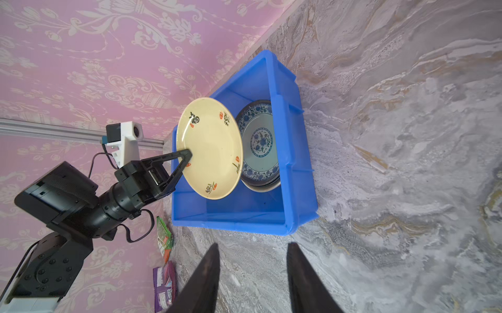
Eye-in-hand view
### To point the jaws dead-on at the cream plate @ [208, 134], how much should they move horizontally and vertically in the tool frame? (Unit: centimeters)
7.1 centimetres to the left, then 2.1 centimetres down

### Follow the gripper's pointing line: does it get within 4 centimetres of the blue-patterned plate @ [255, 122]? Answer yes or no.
yes

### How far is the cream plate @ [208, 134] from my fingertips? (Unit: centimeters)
around 23.2 centimetres

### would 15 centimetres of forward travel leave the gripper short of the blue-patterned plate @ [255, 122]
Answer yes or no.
yes

